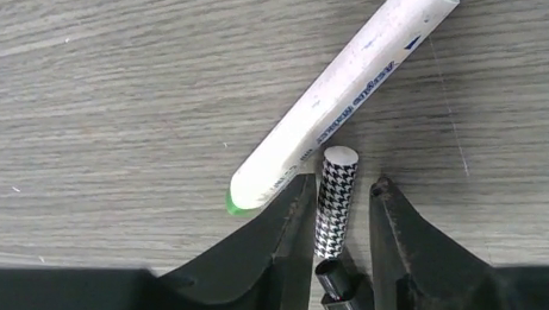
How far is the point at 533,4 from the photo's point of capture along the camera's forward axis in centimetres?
10.7

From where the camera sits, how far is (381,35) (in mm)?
114

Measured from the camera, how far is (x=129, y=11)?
15.5cm

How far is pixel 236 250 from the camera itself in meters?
0.094

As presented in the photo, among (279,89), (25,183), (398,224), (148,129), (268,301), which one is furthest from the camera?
(25,183)

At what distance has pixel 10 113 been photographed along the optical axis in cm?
19.9

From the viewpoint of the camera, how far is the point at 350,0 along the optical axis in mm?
125

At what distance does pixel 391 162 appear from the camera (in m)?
0.142

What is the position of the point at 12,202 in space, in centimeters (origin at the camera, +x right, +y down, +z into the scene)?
(-10.4, 1.9, 22.6)

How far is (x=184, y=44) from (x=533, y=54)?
9.5cm

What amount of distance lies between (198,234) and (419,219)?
10.3 cm

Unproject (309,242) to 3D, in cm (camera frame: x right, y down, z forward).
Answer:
(0.9, 2.1, 12.2)

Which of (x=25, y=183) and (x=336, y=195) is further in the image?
(x=25, y=183)

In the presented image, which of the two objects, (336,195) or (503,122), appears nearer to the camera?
(503,122)

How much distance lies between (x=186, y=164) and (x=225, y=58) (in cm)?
4.3

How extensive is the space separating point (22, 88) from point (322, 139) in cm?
11.2

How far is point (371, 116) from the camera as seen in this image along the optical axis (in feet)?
0.454
